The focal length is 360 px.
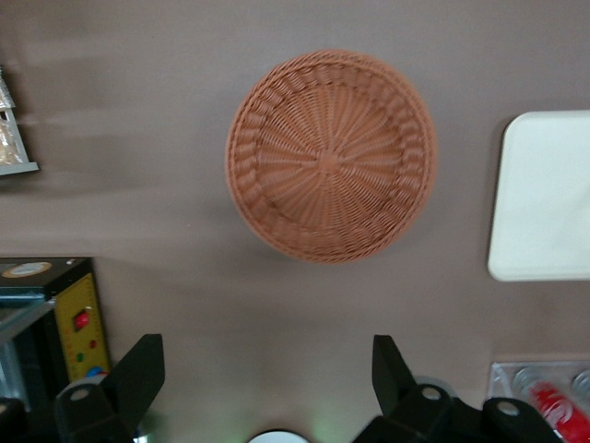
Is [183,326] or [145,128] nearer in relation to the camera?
[145,128]

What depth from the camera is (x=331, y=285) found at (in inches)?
23.98

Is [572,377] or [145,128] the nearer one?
[145,128]

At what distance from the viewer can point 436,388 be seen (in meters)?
0.106

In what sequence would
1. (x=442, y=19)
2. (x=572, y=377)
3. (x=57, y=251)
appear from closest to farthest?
(x=442, y=19) < (x=57, y=251) < (x=572, y=377)

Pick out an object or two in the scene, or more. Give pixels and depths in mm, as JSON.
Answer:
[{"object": "tray", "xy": [544, 198], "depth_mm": 560}]

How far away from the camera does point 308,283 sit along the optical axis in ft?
1.997

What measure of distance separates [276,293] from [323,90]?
1.093 feet

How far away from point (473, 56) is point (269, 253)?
16.65 inches

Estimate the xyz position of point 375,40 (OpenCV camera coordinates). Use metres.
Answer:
(0.111, -0.264, 0.504)

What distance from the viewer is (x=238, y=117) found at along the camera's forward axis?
48.1cm

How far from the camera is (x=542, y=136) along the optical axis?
534 mm

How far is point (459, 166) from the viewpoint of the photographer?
21.69 inches

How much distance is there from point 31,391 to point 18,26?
0.524 m

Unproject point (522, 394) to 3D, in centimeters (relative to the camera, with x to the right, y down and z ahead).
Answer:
(40.0, 29.9, 63.2)

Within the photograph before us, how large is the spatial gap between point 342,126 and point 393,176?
107mm

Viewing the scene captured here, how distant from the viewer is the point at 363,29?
1.643 ft

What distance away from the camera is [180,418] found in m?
0.690
